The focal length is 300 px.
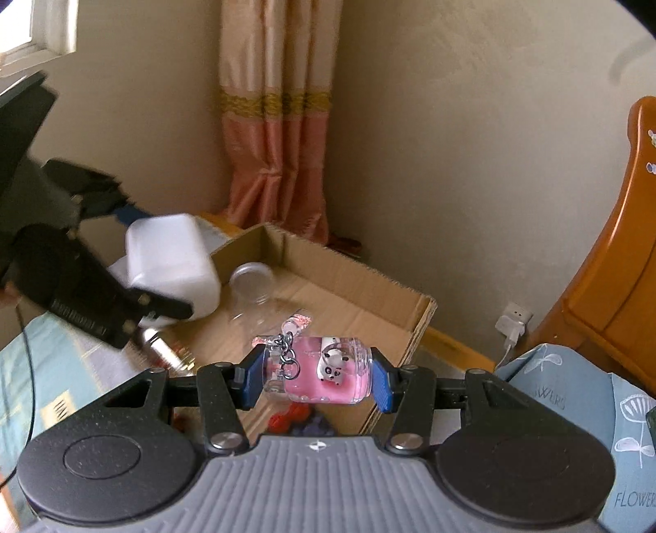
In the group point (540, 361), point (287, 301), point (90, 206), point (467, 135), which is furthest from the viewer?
point (467, 135)

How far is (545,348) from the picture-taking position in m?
0.53

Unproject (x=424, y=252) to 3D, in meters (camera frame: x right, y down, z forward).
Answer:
(0.321, -0.086, 0.881)

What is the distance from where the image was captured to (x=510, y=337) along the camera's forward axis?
750 millimetres

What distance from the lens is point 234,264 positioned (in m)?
0.40

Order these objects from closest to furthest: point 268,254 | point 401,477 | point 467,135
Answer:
point 401,477
point 268,254
point 467,135

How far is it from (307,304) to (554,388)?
50.7cm

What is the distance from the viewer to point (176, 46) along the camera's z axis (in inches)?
17.51

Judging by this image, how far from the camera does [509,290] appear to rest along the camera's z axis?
0.75 meters

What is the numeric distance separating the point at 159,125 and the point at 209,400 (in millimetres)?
674

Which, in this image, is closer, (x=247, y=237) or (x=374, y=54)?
(x=247, y=237)

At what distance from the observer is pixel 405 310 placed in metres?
0.36

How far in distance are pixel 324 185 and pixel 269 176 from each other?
1.161ft

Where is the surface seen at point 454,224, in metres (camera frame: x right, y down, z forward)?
(0.377, -0.156, 0.775)

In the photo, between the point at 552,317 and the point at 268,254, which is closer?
the point at 268,254

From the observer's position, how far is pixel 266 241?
424 millimetres

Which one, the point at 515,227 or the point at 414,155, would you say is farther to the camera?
the point at 414,155

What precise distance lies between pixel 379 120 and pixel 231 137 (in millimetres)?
404

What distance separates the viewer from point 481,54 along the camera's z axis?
19.22 inches

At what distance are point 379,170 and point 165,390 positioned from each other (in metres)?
0.87

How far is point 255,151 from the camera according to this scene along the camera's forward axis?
63.1 centimetres

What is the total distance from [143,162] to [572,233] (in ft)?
3.37

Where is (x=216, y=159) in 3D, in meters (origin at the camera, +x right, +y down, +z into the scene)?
(-0.263, -0.315, 0.719)
